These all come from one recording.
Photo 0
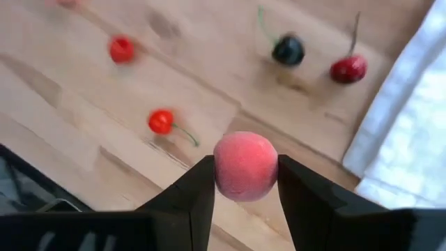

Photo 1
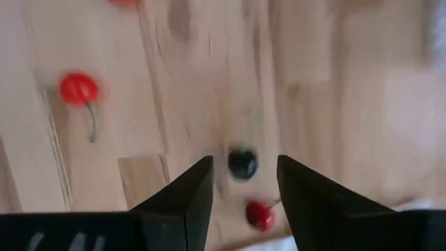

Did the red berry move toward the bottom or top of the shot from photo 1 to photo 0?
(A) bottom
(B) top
B
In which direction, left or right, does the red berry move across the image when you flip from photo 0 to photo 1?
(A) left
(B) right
A
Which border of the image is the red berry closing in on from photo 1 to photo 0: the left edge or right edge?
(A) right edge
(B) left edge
A
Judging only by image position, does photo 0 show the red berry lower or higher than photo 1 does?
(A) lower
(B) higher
B
